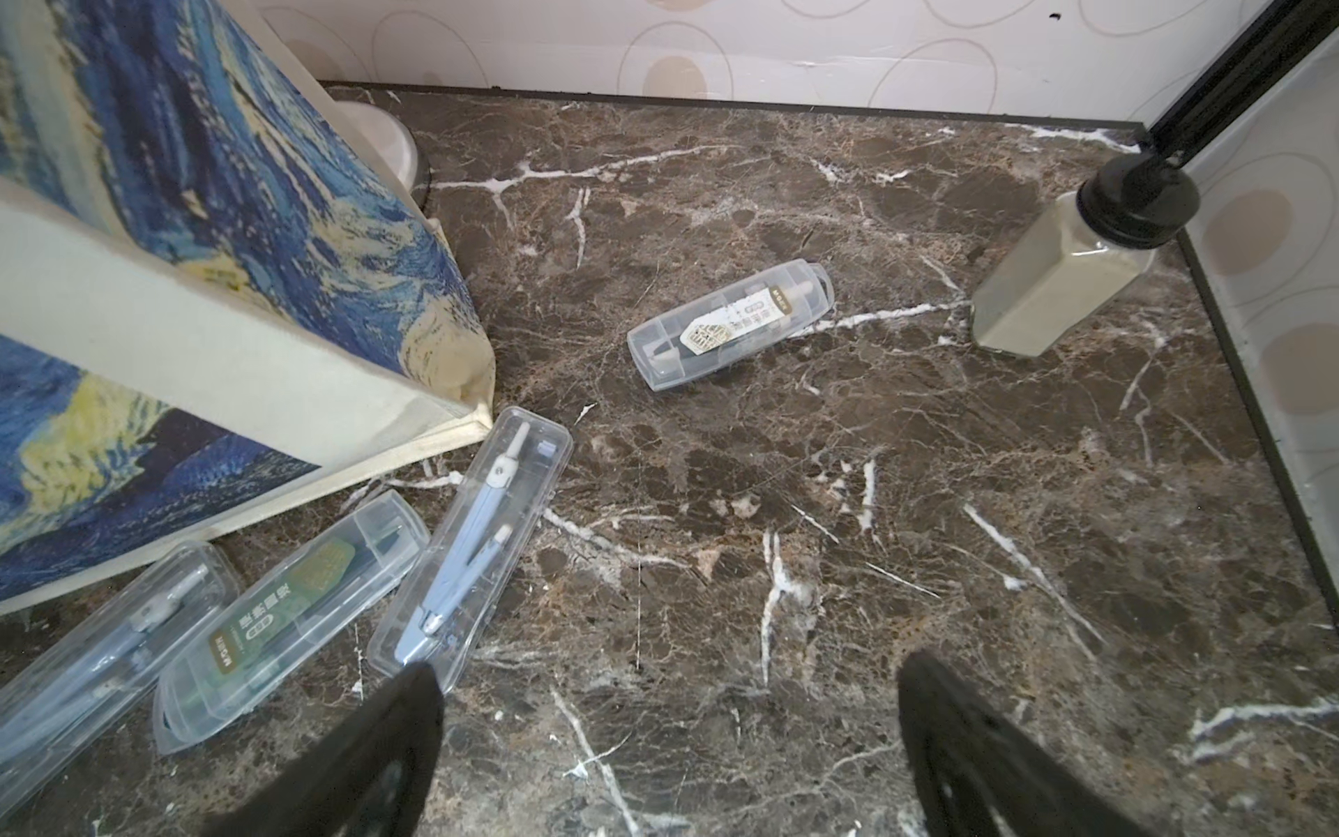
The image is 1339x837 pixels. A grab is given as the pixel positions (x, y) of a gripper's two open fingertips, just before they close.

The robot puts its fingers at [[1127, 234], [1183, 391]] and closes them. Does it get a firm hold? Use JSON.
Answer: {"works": false, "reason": "finger_hits_object"}

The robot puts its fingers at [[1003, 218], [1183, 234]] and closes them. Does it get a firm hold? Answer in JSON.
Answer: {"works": true}

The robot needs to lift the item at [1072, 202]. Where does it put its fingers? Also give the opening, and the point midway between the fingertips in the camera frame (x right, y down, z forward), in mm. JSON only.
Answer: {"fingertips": [[1066, 174], [1112, 312]], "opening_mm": 83, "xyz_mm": [211, -83, 235]}

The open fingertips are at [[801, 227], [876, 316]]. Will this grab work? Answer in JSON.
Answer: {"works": false, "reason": "misses"}

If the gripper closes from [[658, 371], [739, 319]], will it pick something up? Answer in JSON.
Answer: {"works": false, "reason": "too_narrow"}

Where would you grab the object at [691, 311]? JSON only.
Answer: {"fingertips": [[714, 285], [782, 362]]}

